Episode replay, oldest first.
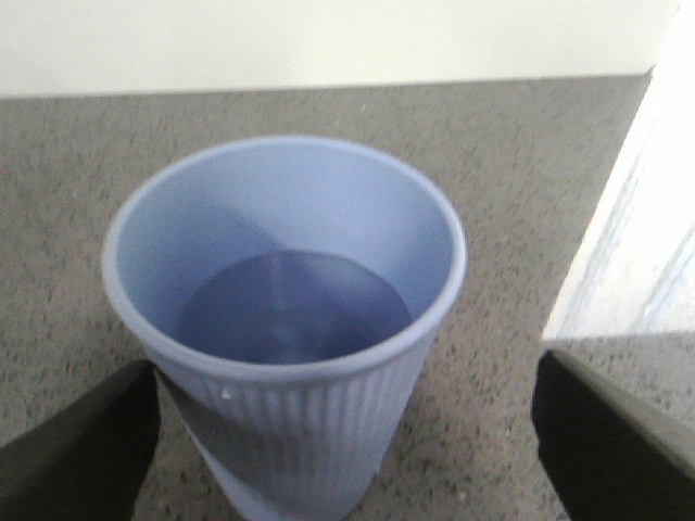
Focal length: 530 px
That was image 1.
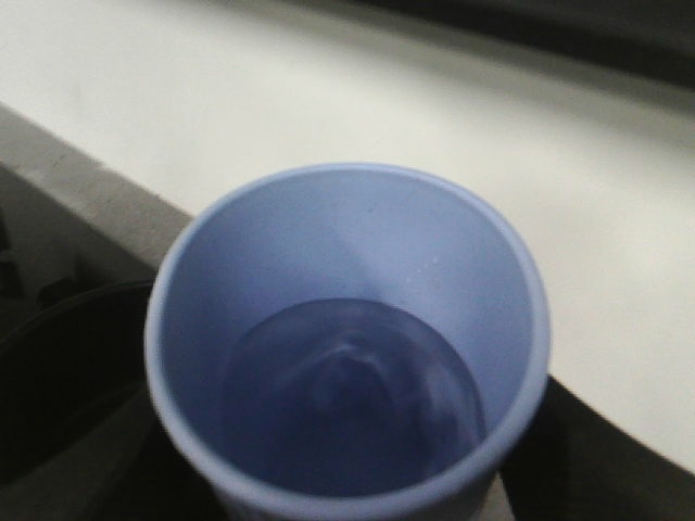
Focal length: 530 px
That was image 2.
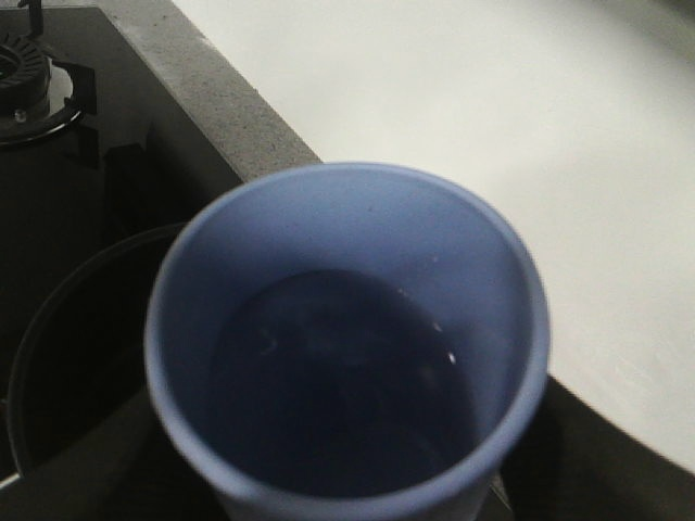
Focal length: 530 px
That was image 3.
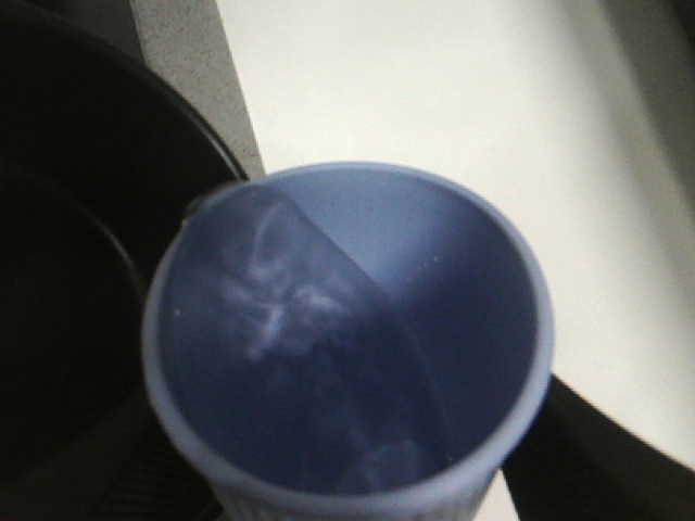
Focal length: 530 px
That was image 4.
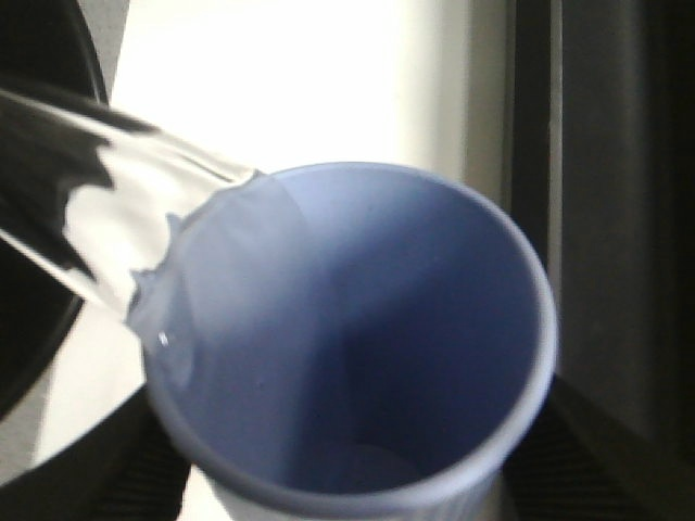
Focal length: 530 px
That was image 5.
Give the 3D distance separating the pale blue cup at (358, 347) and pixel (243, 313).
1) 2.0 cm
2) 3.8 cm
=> 2
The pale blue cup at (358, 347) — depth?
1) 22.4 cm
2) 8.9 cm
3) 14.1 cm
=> 3
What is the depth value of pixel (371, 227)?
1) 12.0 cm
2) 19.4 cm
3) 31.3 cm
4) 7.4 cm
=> 1
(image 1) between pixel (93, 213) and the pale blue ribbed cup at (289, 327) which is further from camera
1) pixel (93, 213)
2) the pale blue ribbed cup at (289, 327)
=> 1
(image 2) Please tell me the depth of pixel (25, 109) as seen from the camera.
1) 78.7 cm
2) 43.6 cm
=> 1
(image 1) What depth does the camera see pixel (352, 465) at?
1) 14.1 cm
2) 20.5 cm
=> 1
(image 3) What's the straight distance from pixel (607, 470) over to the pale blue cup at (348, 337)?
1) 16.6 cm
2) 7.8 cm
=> 2
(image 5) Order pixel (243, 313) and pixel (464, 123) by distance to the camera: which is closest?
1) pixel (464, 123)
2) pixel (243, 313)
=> 2
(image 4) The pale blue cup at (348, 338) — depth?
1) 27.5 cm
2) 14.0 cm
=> 2
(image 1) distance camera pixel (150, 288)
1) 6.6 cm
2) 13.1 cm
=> 2
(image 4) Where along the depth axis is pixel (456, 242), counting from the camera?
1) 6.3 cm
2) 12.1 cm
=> 2
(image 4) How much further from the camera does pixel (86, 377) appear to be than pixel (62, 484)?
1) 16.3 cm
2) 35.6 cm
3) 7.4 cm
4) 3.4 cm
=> 1
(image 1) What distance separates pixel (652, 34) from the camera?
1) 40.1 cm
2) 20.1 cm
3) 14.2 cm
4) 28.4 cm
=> 1
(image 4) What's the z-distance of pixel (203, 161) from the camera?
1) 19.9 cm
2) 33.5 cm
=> 1
